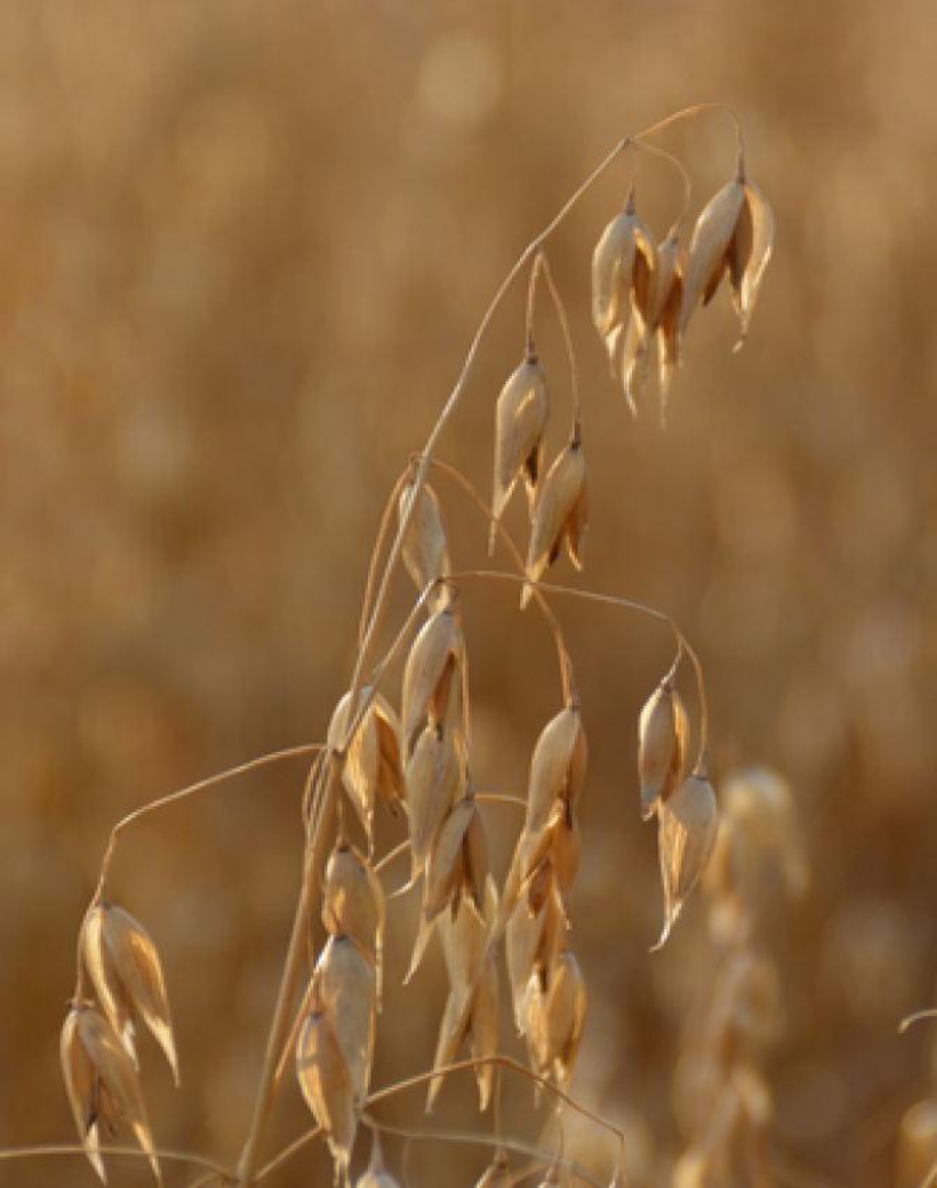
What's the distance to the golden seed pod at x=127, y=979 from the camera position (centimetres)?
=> 18.1 cm
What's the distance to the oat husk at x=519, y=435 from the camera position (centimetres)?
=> 19.1 cm
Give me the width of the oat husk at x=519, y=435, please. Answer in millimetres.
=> 6 mm
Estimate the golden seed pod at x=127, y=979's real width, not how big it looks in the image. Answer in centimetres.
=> 0.8 cm
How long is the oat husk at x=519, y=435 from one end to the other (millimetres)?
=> 25 mm
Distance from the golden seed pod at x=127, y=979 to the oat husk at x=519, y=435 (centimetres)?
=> 8.1 cm
